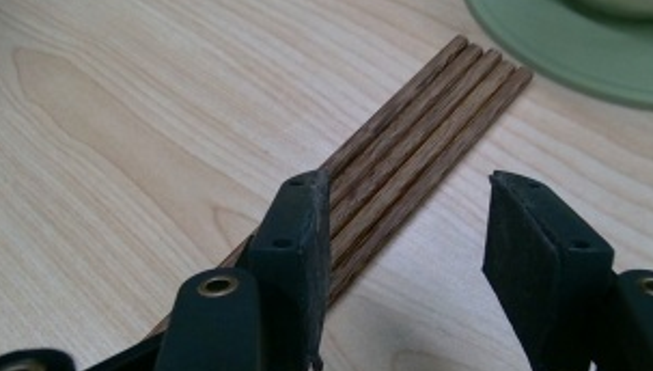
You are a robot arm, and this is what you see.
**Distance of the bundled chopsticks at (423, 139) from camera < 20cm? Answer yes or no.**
yes

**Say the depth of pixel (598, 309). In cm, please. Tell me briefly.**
In this image, the depth of pixel (598, 309) is roughly 7.1cm.

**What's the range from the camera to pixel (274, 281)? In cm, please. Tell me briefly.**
From where the picture was taken, pixel (274, 281) is about 7.5cm away.

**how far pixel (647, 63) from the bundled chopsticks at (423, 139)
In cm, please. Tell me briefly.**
The bundled chopsticks at (423, 139) lies at a distance from pixel (647, 63) of about 10.0cm.

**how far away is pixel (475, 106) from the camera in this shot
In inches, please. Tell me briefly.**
The distance between the lens and pixel (475, 106) is 6.7in.

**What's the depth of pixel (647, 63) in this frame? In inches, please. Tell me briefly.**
The distance between the lens and pixel (647, 63) is 6.9in.

